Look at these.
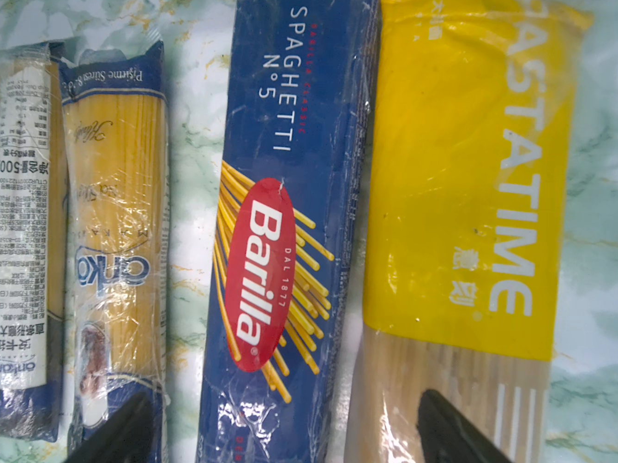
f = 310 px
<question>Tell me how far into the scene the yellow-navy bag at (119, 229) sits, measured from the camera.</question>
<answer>about 17.7 cm</answer>
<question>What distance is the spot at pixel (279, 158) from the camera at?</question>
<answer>about 14.5 cm</answer>
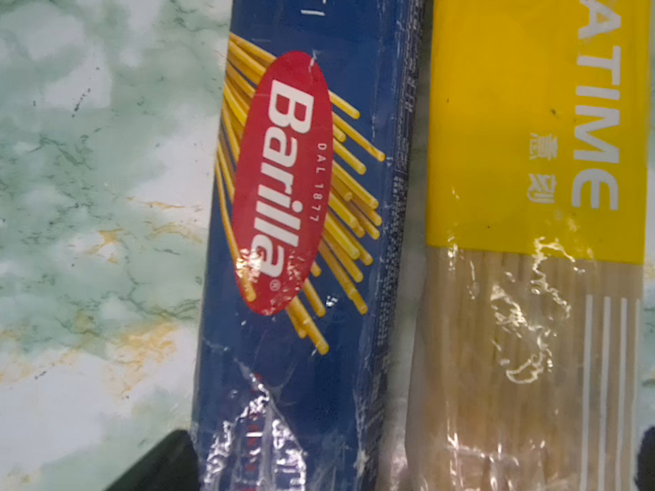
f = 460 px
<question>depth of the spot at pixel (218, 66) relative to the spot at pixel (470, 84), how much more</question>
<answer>about 6.8 cm</answer>
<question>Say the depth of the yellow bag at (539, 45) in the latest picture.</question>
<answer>about 13.7 cm</answer>
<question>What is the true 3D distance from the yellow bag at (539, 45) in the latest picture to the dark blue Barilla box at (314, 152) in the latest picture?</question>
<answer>about 8.3 cm</answer>
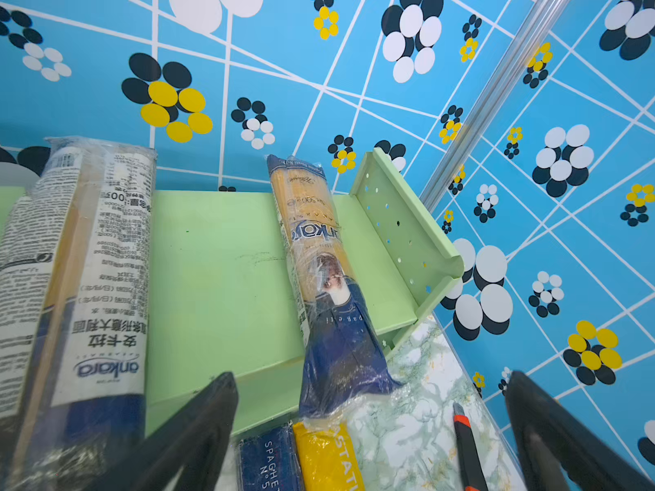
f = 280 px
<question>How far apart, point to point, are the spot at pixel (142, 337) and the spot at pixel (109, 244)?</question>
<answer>about 6.9 cm</answer>
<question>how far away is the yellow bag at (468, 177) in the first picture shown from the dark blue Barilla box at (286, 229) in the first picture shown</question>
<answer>about 7.9 cm</answer>
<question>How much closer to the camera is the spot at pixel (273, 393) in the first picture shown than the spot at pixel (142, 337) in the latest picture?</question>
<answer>6.1 cm</answer>
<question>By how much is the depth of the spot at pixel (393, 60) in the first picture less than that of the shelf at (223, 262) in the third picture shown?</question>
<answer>13.1 cm</answer>
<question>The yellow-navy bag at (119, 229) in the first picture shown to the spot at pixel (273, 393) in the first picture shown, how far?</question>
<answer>about 12.6 cm</answer>
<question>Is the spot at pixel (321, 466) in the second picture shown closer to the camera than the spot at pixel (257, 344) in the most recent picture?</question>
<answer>yes</answer>
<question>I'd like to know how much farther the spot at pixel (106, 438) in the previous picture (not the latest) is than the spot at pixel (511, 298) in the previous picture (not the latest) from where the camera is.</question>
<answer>about 9.2 cm</answer>
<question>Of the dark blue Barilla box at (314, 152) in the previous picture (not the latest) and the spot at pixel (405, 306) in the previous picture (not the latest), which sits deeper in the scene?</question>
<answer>the spot at pixel (405, 306) in the previous picture (not the latest)</answer>
